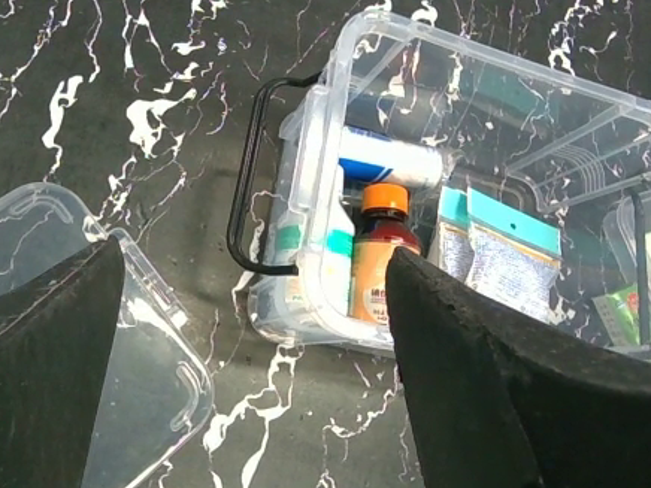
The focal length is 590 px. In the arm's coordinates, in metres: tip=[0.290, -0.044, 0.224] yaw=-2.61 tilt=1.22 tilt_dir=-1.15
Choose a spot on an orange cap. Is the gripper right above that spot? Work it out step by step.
Orange cap: at (382, 196)
Where the gripper would land: (157, 334)
Error right in the picture ≈ 0.131 m
Error up in the picture ≈ 0.084 m
Picture right, in the arm's axes = (cos(yaw), sin(yaw)) = (cos(-2.61), sin(-2.61)) = (-0.862, -0.507)
Picture up, in the arm's axes = (-sin(yaw), cos(yaw)) = (0.507, -0.862)
Move = error right × picture right + error up × picture up = 0.131 × (-0.862, -0.507) + 0.084 × (0.507, -0.862) = (-0.070, -0.139) m
New position = tip + move = (0.290, -0.044) + (-0.070, -0.139) = (0.220, -0.183) m
Distance to move = √((-0.070)² + (-0.139)²) = 0.156 m
Lined up (within 0.02 m)? 0.156 ≥ 0.02, so no
